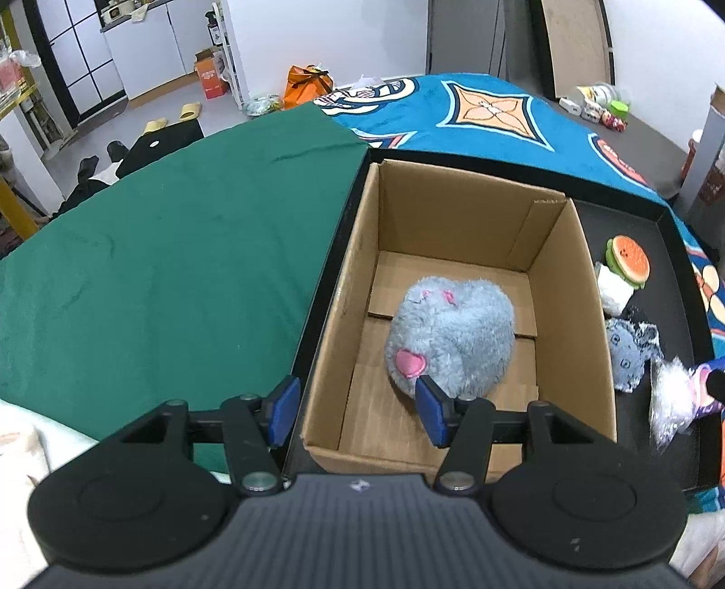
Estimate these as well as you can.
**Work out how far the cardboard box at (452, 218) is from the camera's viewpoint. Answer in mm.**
253

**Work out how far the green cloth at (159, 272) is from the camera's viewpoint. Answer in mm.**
332

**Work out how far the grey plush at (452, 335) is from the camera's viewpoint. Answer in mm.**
179

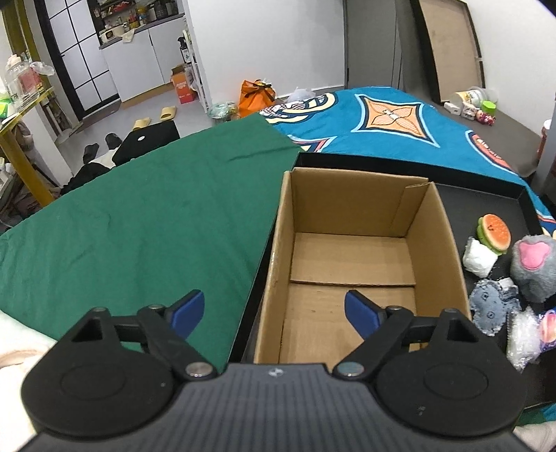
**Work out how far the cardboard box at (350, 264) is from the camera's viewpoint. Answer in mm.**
274

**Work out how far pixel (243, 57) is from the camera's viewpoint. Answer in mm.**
1193

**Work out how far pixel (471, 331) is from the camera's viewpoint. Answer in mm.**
66

